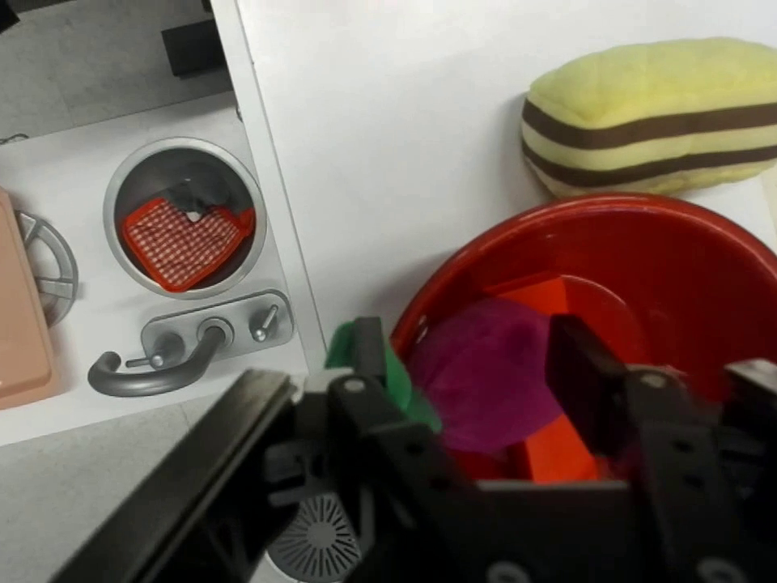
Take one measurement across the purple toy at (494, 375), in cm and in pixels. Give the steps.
True size ≈ 4.8 cm
Edge pixels: (459, 311), (529, 436)
Size in the image = √((529 - 459)² + (436 - 311)²) = 143 px
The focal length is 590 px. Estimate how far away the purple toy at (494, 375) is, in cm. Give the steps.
Distance = focal length · true size / size in the image = 590 · 4.8 / 143 = 19.8 cm
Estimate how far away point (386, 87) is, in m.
0.224
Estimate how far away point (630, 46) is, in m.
0.193
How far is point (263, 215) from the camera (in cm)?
59.6
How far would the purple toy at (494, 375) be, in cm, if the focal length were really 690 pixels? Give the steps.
Distance = focal length · true size / size in the image = 690 · 4.8 / 143 = 23.2 cm
